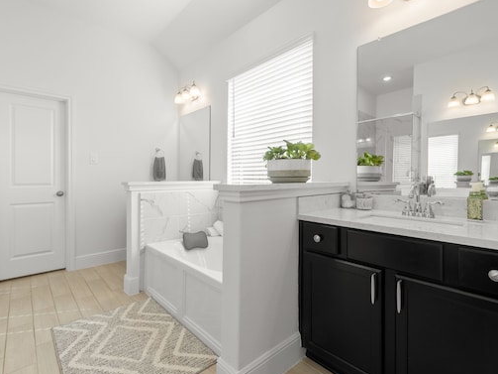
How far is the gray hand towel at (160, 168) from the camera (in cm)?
368.0
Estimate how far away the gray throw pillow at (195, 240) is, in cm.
262.7
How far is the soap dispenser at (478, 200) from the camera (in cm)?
146.0
